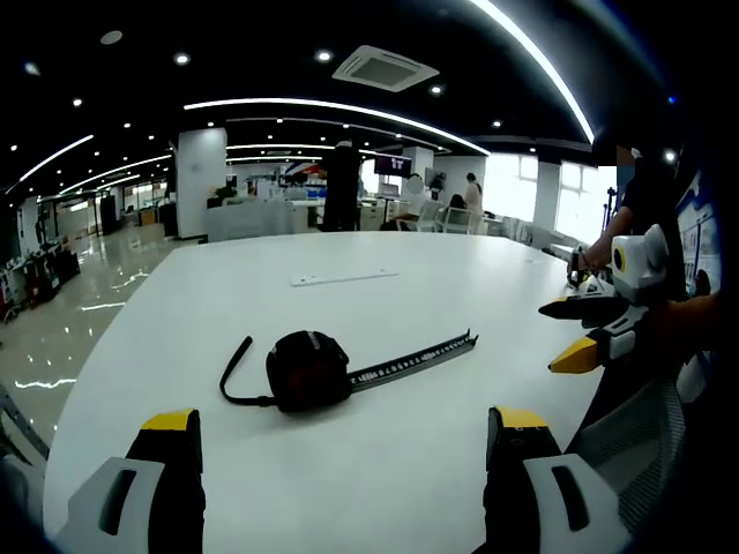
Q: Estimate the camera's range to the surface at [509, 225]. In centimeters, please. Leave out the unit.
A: 448
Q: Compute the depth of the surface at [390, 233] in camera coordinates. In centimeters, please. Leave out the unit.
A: 124
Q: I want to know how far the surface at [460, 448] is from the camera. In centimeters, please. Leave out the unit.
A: 20
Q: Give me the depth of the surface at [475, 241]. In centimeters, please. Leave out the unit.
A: 129
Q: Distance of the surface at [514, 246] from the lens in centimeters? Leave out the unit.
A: 137
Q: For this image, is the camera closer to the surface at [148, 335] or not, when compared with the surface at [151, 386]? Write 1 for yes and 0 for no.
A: 0
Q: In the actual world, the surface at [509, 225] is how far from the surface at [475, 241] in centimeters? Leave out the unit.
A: 437
